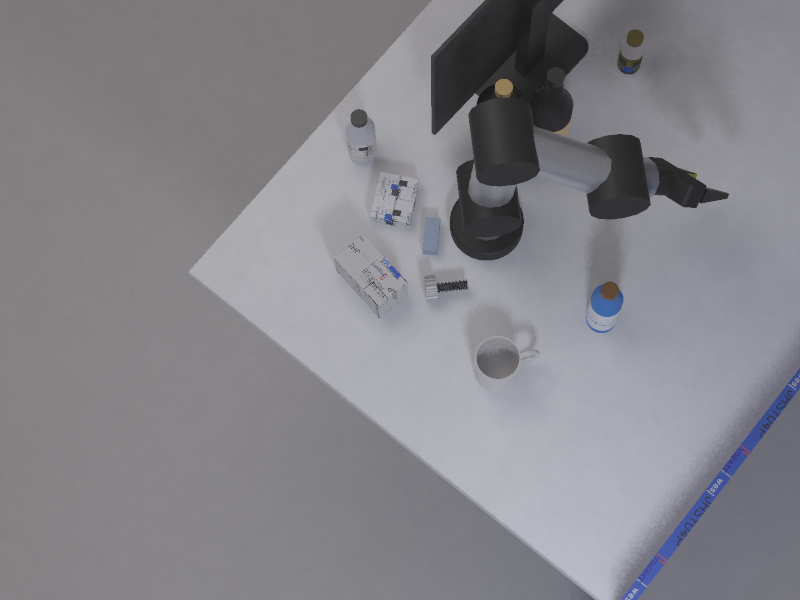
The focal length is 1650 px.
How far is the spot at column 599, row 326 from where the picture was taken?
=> ~10 ft.
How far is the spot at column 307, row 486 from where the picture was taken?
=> ~12 ft.
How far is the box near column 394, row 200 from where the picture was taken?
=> ~10 ft.
